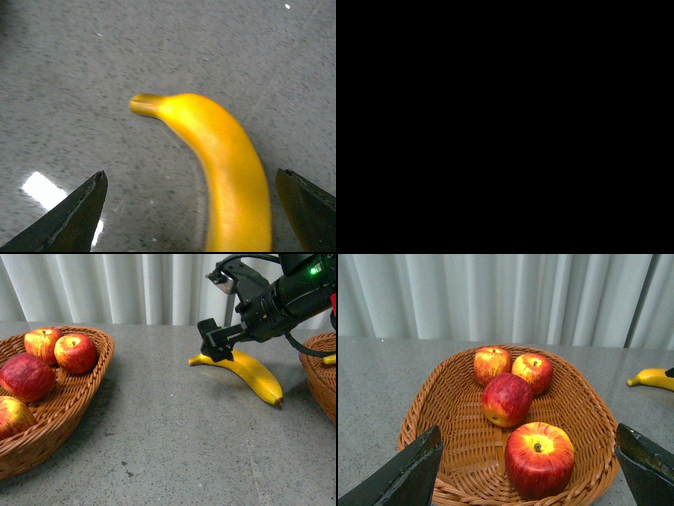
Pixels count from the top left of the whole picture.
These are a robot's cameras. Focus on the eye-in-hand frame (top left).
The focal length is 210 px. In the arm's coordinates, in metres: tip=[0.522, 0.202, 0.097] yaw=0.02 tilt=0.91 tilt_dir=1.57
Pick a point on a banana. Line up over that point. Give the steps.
Banana: at (220, 157)
Where the gripper would land: (176, 188)
Offset right in the picture ≈ 0.025 m
Offset up in the picture ≈ 0.015 m
Picture right, in the arm's axes = (cos(yaw), sin(yaw)) = (cos(0.02), sin(0.02)) = (1.000, 0.020)
Picture up, in the arm's axes = (-sin(yaw), cos(yaw)) = (-0.020, 1.000)
Move = offset right * picture right + offset up * picture up = 0.025 * (1.000, 0.020) + 0.015 * (-0.020, 1.000) = (0.025, 0.015) m
Target = tip + move = (0.522, 0.202) + (0.025, 0.015) = (0.547, 0.217) m
Length of the move = sqrt(0.025^2 + 0.015^2) = 0.029 m
Already lined up (within 0.02 m)? 0.029 >= 0.02, so no
